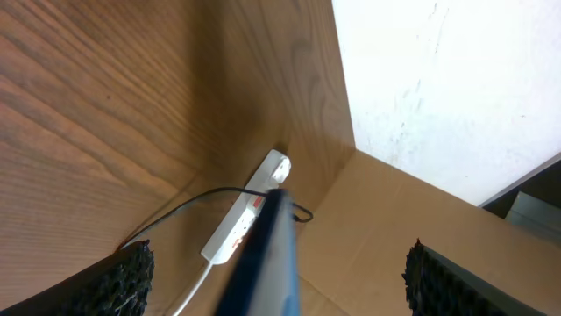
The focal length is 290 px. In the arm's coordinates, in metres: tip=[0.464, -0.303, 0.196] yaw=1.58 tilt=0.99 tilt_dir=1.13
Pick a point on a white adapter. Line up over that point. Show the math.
White adapter: pixel (272, 174)
Spot straight below the gripper: (22, 69)
Offset right in the image ≈ 0.194 m
Offset up in the image ≈ -0.260 m
Image right, in the arm's axes = (cos(yaw), sin(yaw)) = (cos(1.58), sin(1.58)) = (-0.009, 1.000)
Image up, in the arm's axes = (-sin(yaw), cos(yaw)) = (-1.000, -0.009)
Move = offset right × image right + offset up × image up = 0.194 × (-0.009, 1.000) + (-0.260) × (-1.000, -0.009) = (0.258, 0.196) m
Target = tip + move = (0.464, -0.303) + (0.258, 0.196) = (0.722, -0.107) m
Distance to move = √(0.258² + 0.196²) = 0.324 m
Lined up already (within 0.02 m)? 0.324 ≥ 0.02, so no
